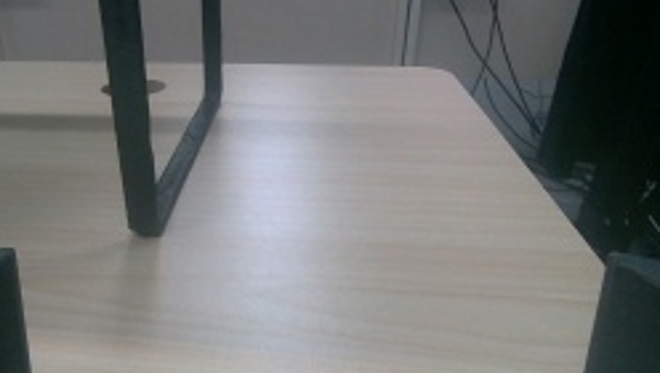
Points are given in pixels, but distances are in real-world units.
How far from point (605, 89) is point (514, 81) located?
339mm

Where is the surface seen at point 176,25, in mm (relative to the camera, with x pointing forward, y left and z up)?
(1539, 412, 431)

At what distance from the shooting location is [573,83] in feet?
4.50

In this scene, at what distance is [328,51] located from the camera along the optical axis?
158.7cm

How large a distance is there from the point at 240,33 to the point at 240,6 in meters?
0.07

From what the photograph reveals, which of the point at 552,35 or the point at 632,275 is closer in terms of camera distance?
the point at 632,275

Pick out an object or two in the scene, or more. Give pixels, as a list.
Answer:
- looped shelf leg [153, 81]

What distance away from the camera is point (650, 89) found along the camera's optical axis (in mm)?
1138

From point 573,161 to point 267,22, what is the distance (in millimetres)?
824

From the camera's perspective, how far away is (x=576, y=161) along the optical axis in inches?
56.58

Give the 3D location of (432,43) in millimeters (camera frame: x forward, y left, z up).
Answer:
(1601, -261, 371)

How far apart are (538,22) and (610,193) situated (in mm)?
552

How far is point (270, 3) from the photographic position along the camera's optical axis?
1.52 m

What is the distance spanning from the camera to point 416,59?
161.3cm

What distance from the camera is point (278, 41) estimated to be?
5.148 ft

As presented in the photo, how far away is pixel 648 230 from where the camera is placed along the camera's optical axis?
1.30 metres
